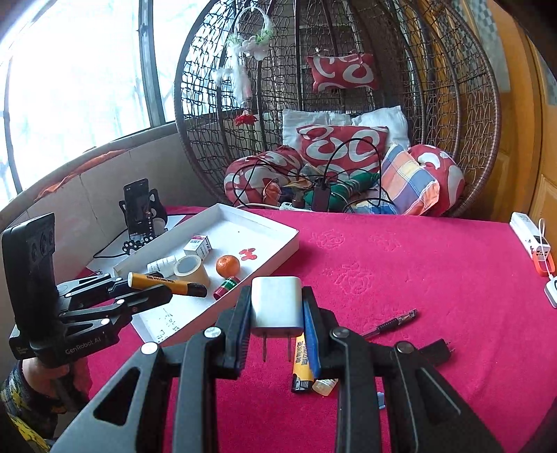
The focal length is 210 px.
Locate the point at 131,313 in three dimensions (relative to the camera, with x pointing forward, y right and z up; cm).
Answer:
(13.6, -11.7, -6.3)

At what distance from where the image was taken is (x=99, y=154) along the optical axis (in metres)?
0.453

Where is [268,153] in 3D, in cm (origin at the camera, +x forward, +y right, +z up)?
(72.1, -2.6, 28.9)

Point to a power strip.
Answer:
[528, 240]

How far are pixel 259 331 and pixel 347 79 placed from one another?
0.996 metres

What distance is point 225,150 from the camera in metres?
0.727

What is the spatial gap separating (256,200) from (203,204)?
0.435 m

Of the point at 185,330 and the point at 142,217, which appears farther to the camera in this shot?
the point at 142,217

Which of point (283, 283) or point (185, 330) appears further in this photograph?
point (185, 330)

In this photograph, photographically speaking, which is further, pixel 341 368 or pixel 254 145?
pixel 254 145

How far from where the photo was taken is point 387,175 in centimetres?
58.9

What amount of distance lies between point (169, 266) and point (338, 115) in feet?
3.070

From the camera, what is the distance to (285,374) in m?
0.206

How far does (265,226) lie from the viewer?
42.8 centimetres

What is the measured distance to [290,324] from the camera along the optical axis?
0.091 metres

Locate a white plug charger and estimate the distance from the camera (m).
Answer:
(276,306), 0.098 m

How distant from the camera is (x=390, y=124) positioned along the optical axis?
0.711 m

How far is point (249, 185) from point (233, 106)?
442 millimetres

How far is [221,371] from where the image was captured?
62 mm
